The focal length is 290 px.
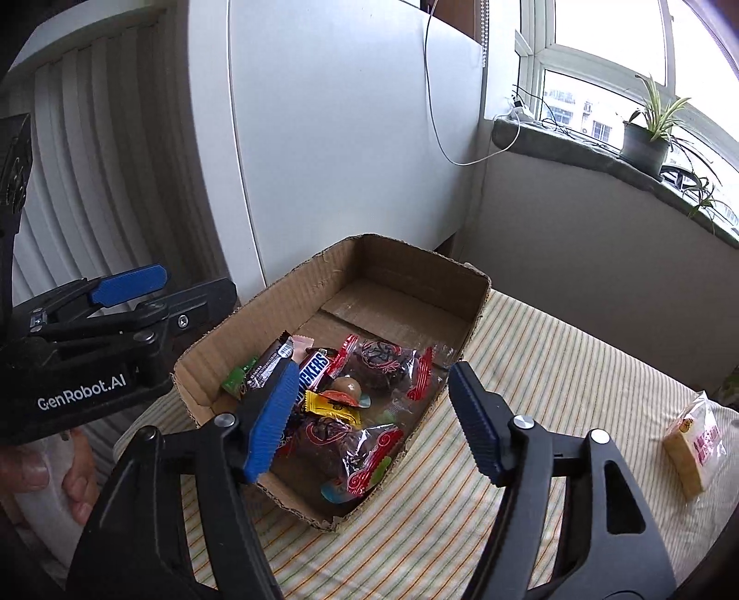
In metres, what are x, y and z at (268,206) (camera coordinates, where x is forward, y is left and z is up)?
(0.265, 0.104, 0.086)

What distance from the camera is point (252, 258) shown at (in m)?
0.269

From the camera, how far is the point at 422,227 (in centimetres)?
56.9

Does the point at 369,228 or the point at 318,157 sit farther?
the point at 369,228

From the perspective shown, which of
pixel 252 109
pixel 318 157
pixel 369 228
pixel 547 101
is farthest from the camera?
pixel 547 101

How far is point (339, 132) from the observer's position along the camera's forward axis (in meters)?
0.292

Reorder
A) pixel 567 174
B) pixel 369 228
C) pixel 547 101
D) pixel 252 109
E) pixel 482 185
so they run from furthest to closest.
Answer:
pixel 547 101, pixel 482 185, pixel 567 174, pixel 369 228, pixel 252 109

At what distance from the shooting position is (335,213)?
351 mm

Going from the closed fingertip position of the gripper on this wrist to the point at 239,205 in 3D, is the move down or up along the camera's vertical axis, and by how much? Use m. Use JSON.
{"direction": "up", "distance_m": 0.115}

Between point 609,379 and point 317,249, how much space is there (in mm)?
389

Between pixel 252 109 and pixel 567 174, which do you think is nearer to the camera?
pixel 252 109

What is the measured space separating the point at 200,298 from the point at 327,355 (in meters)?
0.158

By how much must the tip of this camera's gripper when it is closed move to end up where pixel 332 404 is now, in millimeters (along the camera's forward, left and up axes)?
(67, 29, -46)

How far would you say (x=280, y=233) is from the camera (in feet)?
0.965

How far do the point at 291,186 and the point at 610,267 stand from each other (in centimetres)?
71.6

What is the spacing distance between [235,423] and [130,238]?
328 mm

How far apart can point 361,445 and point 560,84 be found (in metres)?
1.526

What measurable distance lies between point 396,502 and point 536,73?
1520mm

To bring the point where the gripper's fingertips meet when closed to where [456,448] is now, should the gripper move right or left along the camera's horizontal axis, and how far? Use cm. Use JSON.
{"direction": "right", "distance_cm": 6.6}

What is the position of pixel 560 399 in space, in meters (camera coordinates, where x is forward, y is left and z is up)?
(0.218, -0.183, -0.104)

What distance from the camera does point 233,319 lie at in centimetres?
21.8

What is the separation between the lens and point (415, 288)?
31.9 centimetres

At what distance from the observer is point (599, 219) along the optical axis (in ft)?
1.615

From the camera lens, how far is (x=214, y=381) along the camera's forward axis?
21.0 centimetres

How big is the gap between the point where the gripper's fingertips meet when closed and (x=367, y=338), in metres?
0.149

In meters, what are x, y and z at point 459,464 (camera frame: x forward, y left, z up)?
(0.182, -0.068, -0.133)

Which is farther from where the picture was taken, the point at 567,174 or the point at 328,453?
the point at 567,174
